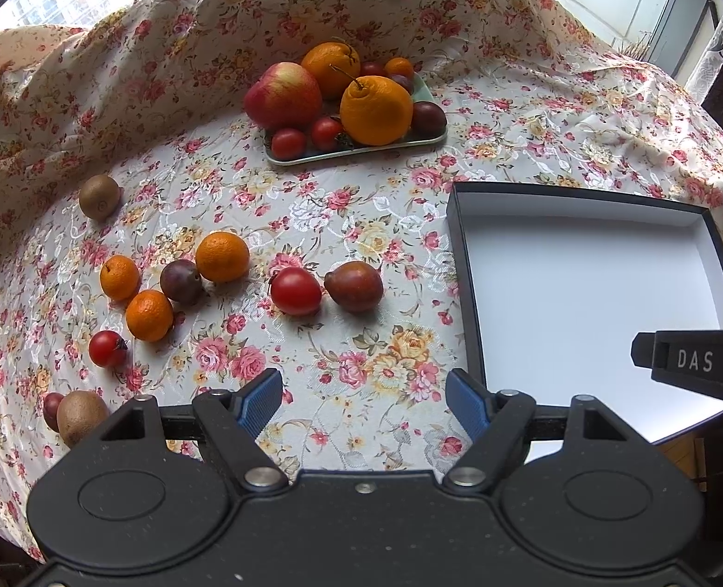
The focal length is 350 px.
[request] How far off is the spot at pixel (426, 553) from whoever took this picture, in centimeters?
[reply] 4.1 cm.
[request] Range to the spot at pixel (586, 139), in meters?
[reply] 0.313 m.
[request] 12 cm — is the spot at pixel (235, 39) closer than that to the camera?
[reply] No.
